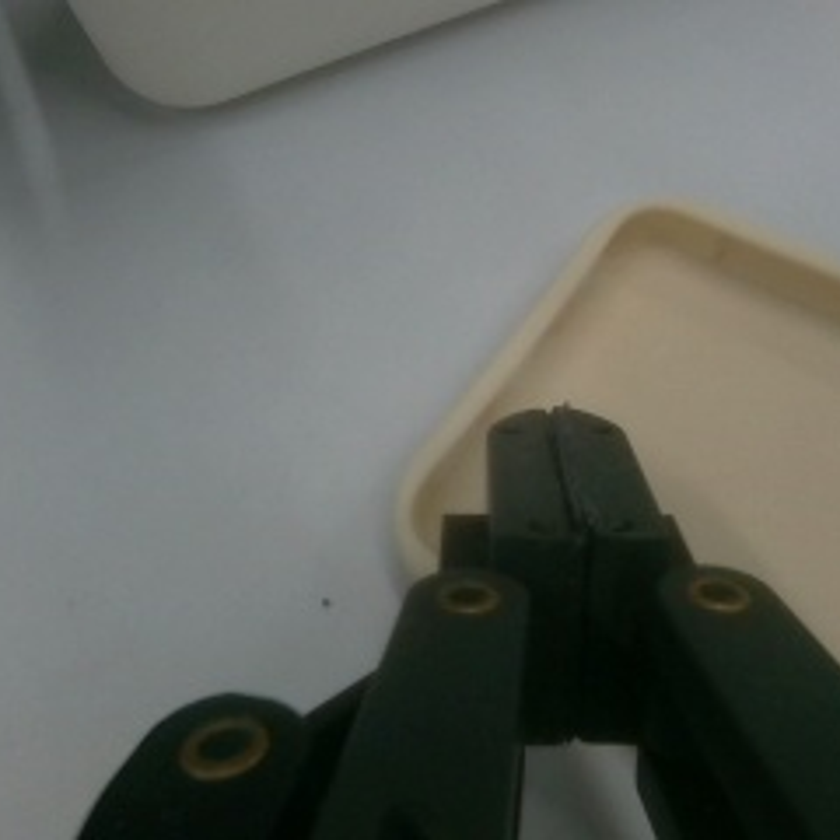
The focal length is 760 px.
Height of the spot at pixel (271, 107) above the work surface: 0 in
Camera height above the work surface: 4 in
